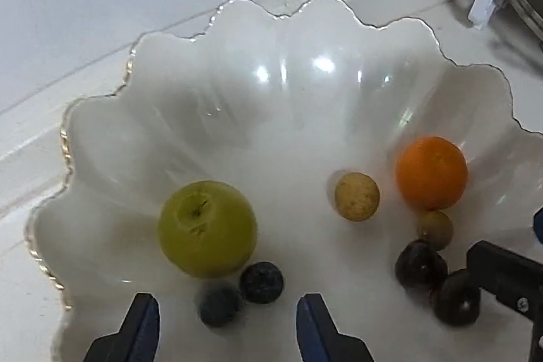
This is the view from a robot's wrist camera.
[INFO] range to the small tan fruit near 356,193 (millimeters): 205
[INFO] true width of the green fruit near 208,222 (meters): 0.047
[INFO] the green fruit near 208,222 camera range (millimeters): 174
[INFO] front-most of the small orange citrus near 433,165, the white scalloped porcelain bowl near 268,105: small orange citrus
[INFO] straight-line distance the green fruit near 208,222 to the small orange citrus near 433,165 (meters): 0.130
